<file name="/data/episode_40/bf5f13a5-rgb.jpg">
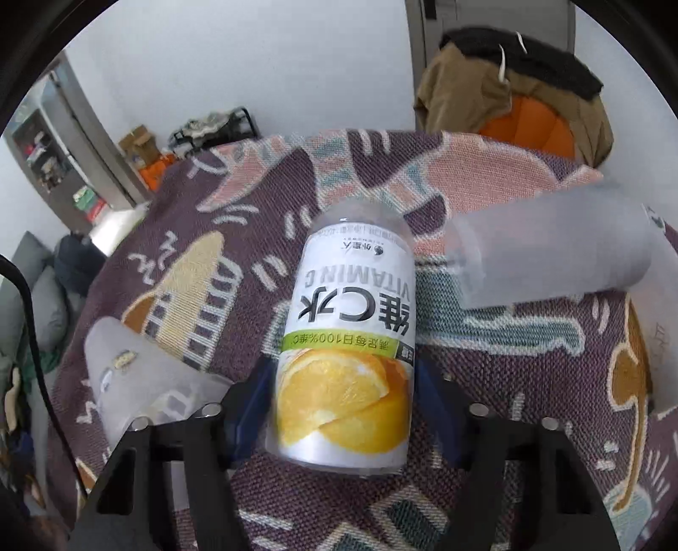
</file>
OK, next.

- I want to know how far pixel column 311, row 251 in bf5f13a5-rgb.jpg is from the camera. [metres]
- 0.124m
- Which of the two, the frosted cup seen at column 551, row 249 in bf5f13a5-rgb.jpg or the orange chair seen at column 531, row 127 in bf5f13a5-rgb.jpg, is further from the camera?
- the orange chair
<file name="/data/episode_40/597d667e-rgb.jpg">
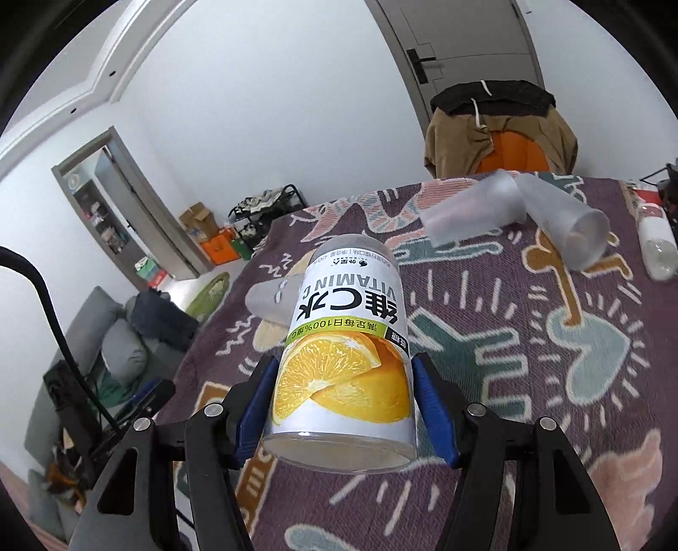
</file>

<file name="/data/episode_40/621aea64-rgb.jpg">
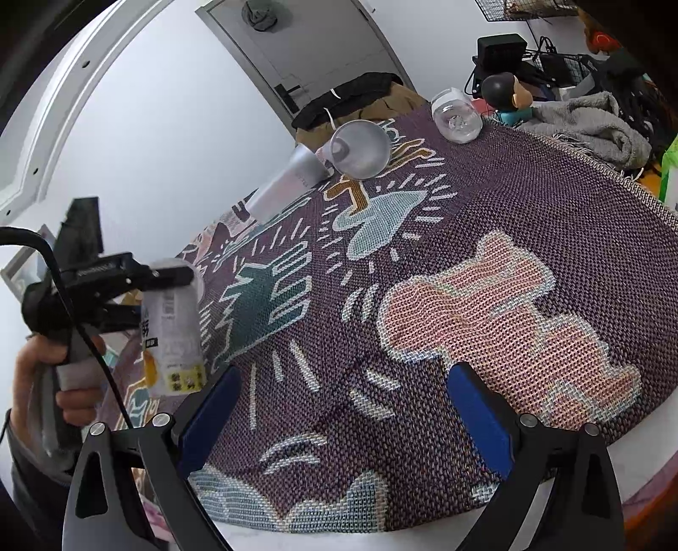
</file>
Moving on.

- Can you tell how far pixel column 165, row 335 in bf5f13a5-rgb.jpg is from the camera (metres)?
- 0.186m
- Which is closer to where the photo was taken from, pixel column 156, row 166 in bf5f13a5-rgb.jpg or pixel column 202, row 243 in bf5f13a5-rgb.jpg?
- pixel column 202, row 243 in bf5f13a5-rgb.jpg
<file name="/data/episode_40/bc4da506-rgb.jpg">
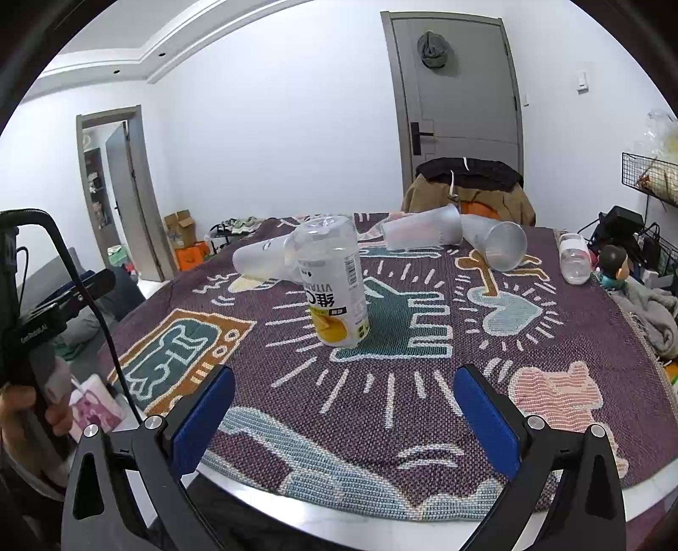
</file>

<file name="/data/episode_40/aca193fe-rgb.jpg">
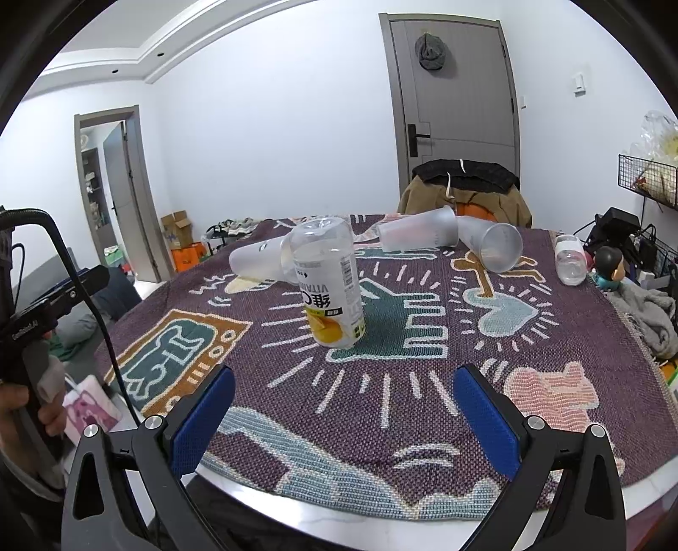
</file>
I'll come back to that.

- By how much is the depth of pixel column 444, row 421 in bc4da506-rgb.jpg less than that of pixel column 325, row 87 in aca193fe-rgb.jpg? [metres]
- 1.255m
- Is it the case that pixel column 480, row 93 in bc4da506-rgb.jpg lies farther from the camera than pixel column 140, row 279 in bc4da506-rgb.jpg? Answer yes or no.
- no
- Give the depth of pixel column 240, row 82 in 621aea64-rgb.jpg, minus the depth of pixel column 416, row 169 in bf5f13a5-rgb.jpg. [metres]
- 0.988m
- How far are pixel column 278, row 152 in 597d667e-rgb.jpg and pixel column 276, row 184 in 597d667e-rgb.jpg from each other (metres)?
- 0.285m
